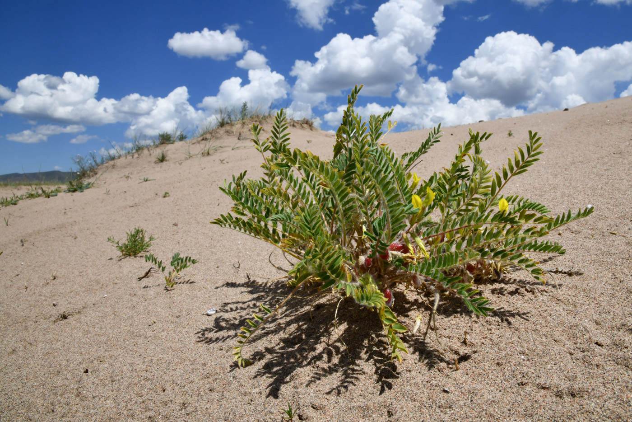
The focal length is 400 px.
Q: Tell me the distance between the camera and the small green sprig seen at column 175, row 267. Answer in metres.
A: 0.614 metres
